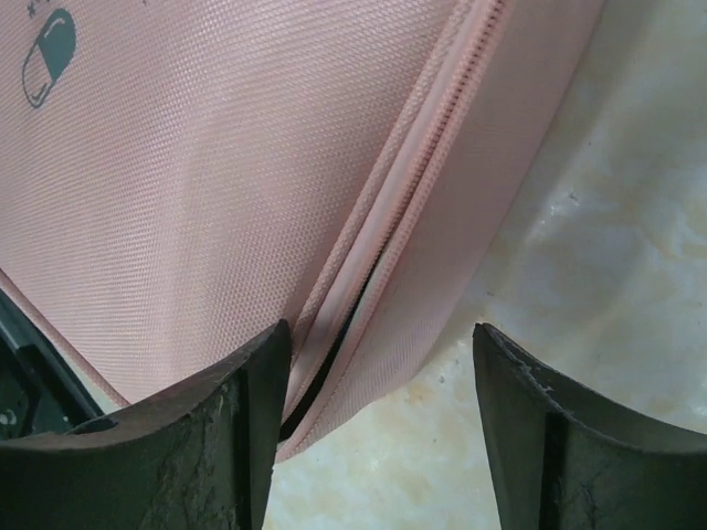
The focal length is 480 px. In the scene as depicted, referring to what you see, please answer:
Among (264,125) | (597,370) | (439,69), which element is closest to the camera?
(439,69)

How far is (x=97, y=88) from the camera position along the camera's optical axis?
0.520ft

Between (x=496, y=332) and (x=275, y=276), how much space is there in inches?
2.52

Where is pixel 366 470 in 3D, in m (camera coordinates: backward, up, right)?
(-0.247, -0.107, 0.007)

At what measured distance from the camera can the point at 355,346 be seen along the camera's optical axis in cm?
13.4

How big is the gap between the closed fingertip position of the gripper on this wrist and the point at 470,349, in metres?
0.074

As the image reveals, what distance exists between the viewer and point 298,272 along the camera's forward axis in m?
0.133

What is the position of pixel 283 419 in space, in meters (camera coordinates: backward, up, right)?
(-0.145, -0.046, -0.021)

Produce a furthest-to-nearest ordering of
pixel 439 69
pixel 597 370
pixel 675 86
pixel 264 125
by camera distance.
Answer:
pixel 597 370, pixel 675 86, pixel 264 125, pixel 439 69

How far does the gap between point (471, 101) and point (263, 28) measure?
55 mm

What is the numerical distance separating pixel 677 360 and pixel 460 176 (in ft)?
0.370

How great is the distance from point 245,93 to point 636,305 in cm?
15.2

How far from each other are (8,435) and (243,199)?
444mm

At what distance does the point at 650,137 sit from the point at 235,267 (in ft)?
0.484

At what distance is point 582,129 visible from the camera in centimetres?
17.2

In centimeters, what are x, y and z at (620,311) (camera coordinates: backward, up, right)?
(-17.2, -1.8, 10.1)

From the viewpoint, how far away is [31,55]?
0.175 meters

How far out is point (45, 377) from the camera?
16.62 inches

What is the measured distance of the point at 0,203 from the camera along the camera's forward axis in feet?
0.679

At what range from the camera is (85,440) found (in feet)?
0.213

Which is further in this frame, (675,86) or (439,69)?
(675,86)

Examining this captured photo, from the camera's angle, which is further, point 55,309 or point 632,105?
point 55,309

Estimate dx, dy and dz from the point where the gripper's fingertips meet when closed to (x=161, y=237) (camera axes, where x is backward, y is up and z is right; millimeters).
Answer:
(-7, 30, -69)

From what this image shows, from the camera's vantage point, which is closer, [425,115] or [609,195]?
[425,115]

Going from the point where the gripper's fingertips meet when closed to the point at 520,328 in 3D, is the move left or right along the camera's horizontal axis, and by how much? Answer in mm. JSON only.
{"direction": "right", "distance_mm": 61}

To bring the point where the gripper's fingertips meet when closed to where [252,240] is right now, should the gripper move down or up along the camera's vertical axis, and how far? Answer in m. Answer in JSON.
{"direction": "up", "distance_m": 0.028}

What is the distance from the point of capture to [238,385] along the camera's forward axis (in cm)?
10.0
